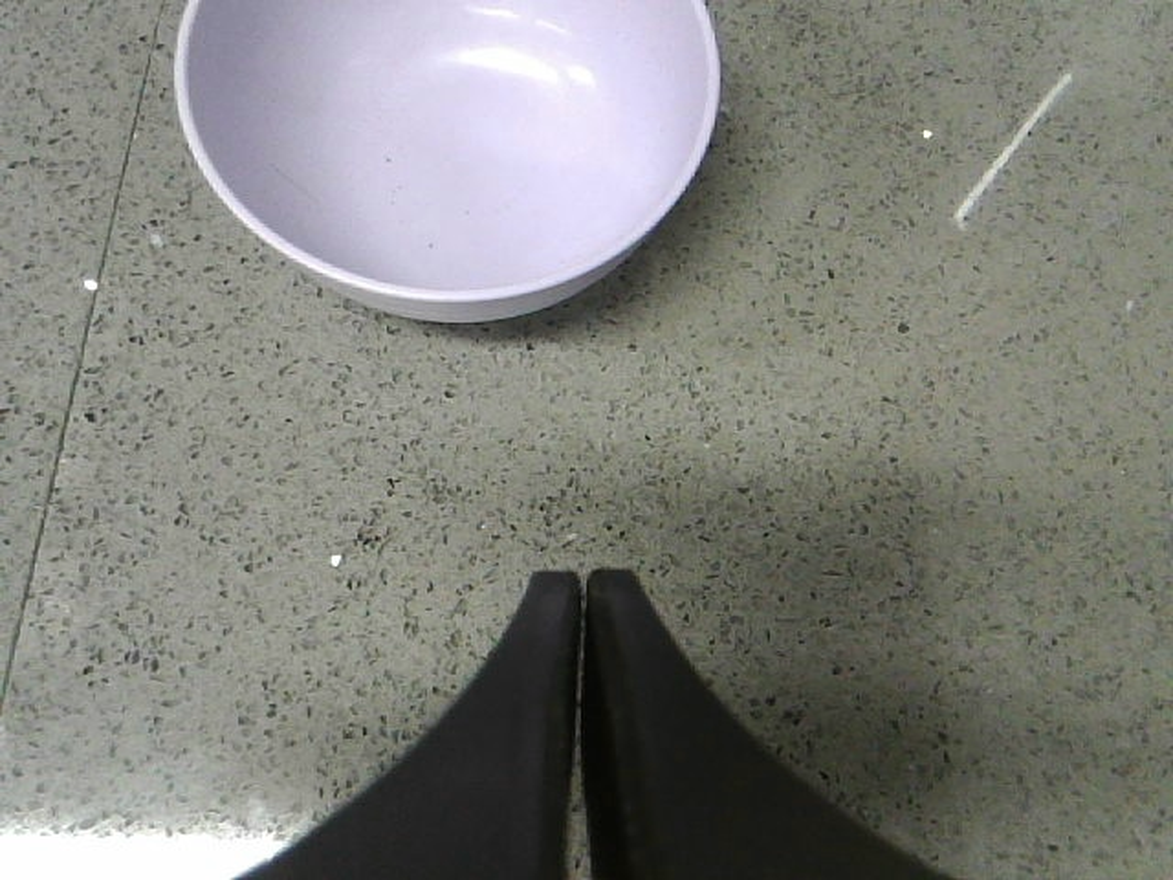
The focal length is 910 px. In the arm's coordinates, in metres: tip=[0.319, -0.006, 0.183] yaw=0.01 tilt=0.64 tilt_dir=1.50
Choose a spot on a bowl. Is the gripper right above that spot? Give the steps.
Bowl: pixel (459, 160)
Where the gripper would land: (547, 647)
Offset right in the image ≈ -0.030 m
Offset up in the image ≈ 0.141 m
Image right, in the arm's axes = (cos(yaw), sin(yaw)) = (cos(0.01), sin(0.01)) = (1.000, 0.010)
Image up, in the arm's axes = (-sin(yaw), cos(yaw)) = (-0.010, 1.000)
Move = offset right * image right + offset up * image up = -0.030 * (1.000, 0.010) + 0.141 * (-0.010, 1.000) = (-0.031, 0.141) m
New position = tip + move = (0.319, -0.006) + (-0.031, 0.141) = (0.288, 0.135) m
Length of the move = sqrt((-0.031)^2 + 0.141^2) = 0.144 m
Lined up (within 0.02 m)? 0.144 >= 0.02, so no
